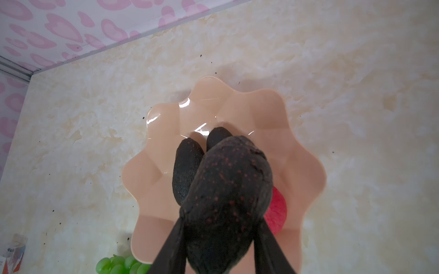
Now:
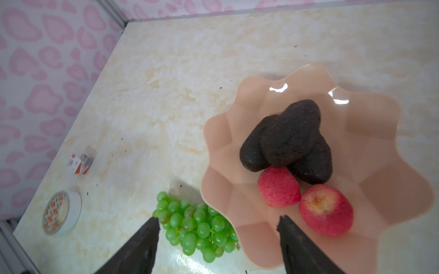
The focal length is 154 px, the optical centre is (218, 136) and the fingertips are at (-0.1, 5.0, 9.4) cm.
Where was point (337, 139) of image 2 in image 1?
[254, 138]
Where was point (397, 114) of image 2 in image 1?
[283, 104]
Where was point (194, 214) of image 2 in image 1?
[138, 270]
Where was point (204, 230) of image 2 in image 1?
out of view
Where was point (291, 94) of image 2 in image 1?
[202, 107]
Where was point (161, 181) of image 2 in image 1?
[107, 242]
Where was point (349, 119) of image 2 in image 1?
[254, 116]
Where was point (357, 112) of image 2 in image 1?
[257, 108]
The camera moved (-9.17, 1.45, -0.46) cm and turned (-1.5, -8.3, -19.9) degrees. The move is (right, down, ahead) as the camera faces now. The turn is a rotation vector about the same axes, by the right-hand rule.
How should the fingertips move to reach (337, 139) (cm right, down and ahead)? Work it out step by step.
Match in image 1: (254, 138)
Lens distortion: small
Without the rotation = (254, 138) rotated by (1.5, 8.3, 19.9) degrees = (276, 151)
Shift in x = 276 - 337 = -61 px
Pixels from centre = 276 - 218 = 58 px
Depth = (focal length * move right - pixels from centre * move ahead) / shift = (154 * (-9.17) - 58 * (-0.46)) / (-61) = (-1412.18 - (-26.68)) / (-61) = -1385.5 / (-61) = 22.7 cm
Right of the camera = (x - centre x) * depth / focal length = (337 - 218) * 22.7 / 154 = 17.5 cm
Down from the camera = (y - centre y) * depth / focal length = (139 - 136) * 22.7 / 154 = 0.4 cm
Offset = (right, down, depth) - fingertips = (17.5, 0.4, 22.7) - (-0.1, 5.0, 9.4) = (17.6, -4.6, 13.3) cm
Between the fingers? no
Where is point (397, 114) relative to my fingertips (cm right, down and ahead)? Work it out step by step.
Match in image 1: (283, 104)
Lens distortion: small
Without the rotation = (283, 104) rotated by (1.5, 8.3, 19.9) degrees = (320, 127)
Shift in x = 320 - 397 = -77 px
Pixels from centre = 320 - 218 = 102 px
Depth = (focal length * move right - pixels from centre * move ahead) / shift = (154 * (-9.17) - 102 * (-0.46)) / (-77) = (-1412.18 - (-46.92)) / (-77) = -1365.26 / (-77) = 17.7 cm
Right of the camera ~ 20.7 cm
Down from the camera ~ -2.4 cm
Offset = (right, down, depth) - fingertips = (20.7, -2.4, 17.7) - (-0.1, 5.0, 9.4) = (20.8, -7.4, 8.3) cm
Between the fingers? no
